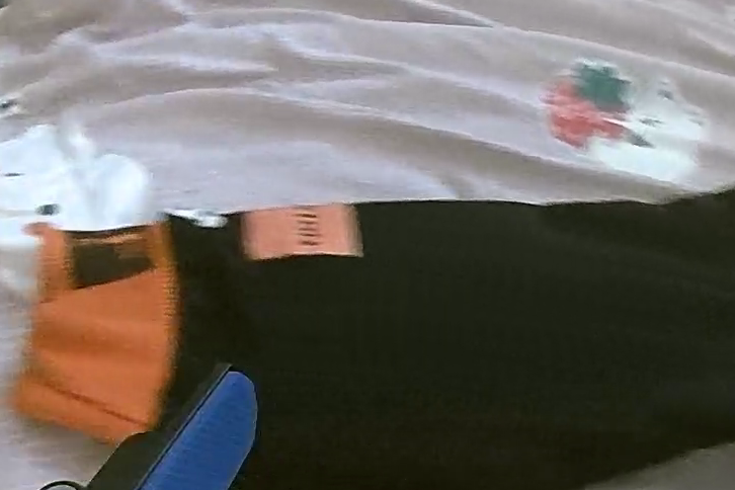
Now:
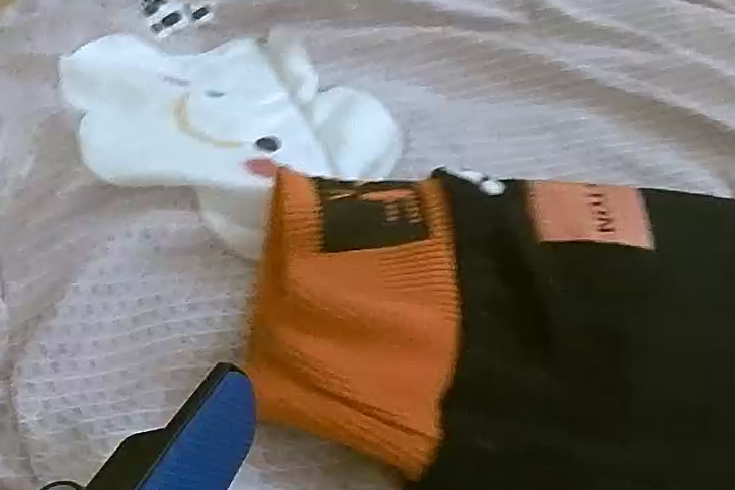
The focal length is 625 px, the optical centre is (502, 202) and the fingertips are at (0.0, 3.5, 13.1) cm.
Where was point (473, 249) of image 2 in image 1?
[187, 273]
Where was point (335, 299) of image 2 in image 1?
[79, 324]
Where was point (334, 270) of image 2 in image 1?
[79, 303]
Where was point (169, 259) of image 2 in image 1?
out of view
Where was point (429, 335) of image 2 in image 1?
[149, 346]
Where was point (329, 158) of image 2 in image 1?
[94, 214]
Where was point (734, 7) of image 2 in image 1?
[484, 20]
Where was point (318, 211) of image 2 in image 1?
[68, 257]
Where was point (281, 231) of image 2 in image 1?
[45, 277]
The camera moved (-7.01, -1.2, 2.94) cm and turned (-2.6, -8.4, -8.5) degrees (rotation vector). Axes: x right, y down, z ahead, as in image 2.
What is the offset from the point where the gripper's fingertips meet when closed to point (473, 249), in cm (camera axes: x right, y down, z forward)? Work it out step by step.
Match in image 1: (187, 273)
Lens distortion: too large to triangulate
Estimated depth ≈ 17.6 cm
Right of the camera = (x - centre x) * depth / focal length = (473 - 502) * 17.6 / 625 = -0.8 cm
Down from the camera = (y - centre y) * depth / focal length = (249 - 202) * 17.6 / 625 = 1.3 cm
Offset = (right, down, depth) - fingertips = (-0.8, 1.3, 17.6) - (0.0, 3.5, 13.1) = (-0.8, -2.2, 4.5) cm
Between the fingers? no
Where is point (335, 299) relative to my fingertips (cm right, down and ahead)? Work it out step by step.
Match in image 1: (79, 324)
Lens distortion: too large to triangulate
Estimated depth ≈ 14.9 cm
Right of the camera = (x - centre x) * depth / focal length = (335 - 502) * 14.9 / 625 = -4.0 cm
Down from the camera = (y - centre y) * depth / focal length = (299 - 202) * 14.9 / 625 = 2.3 cm
Offset = (right, down, depth) - fingertips = (-4.0, 2.3, 14.9) - (0.0, 3.5, 13.1) = (-4.0, -1.2, 1.8) cm
Between the fingers? no
